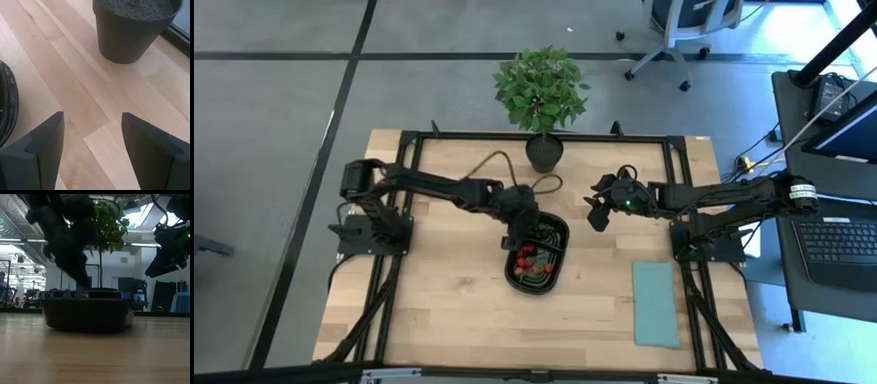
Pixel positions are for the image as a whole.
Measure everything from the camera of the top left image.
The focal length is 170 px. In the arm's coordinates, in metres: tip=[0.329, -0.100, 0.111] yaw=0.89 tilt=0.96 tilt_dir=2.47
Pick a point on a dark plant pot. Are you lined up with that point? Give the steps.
Dark plant pot: at (134, 26)
Going straight down, the gripper lands at: (88, 167)
Error right in the picture ~ 0.057 m
Error up in the picture ~ 0.145 m
Picture right, in the arm's axes = (cos(yaw), sin(yaw)) = (cos(0.89), sin(0.89)) = (0.629, 0.777)
Picture up, in the arm's axes = (-sin(yaw), cos(yaw)) = (-0.777, 0.629)
Move = error right * picture right + error up * picture up = 0.057 * (0.629, 0.777) + 0.145 * (-0.777, 0.629) = (-0.077, 0.135) m
Goal = tip + move = (0.329, -0.100) + (-0.077, 0.135) = (0.252, 0.035) m
Distance to move = sqrt((-0.077)**2 + 0.135**2) = 0.155 m
Lined up (within 0.02 m)? 0.155 >= 0.02, so no
